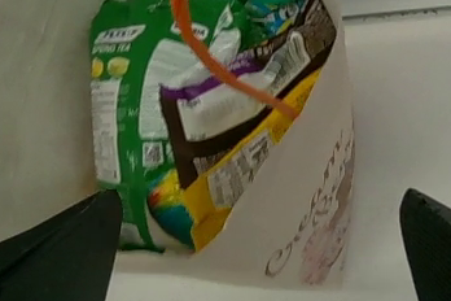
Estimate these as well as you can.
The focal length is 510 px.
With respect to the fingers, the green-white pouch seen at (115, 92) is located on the left.
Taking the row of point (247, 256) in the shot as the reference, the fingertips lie above it.
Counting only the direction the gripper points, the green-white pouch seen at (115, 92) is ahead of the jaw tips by 4.7in.
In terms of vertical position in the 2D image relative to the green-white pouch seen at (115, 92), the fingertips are further down.
